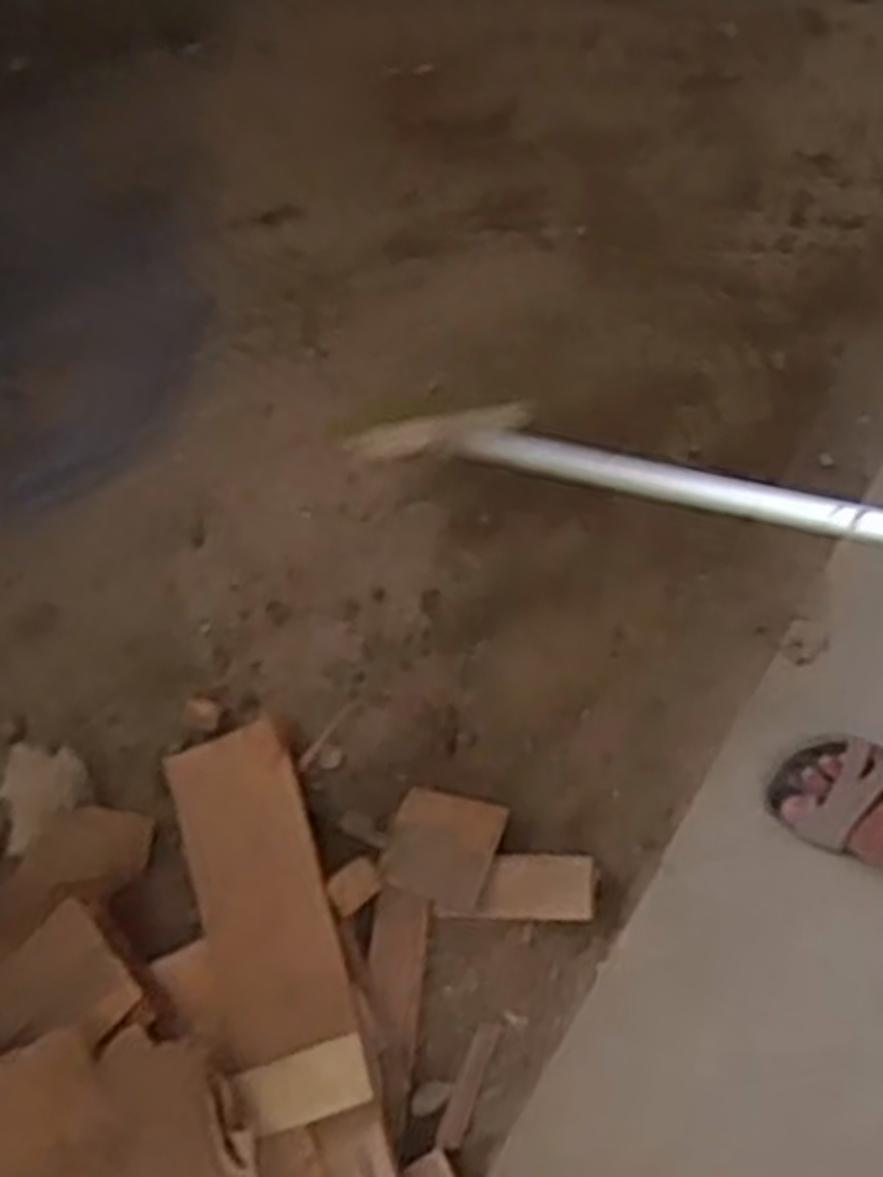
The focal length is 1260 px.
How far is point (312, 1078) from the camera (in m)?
1.075
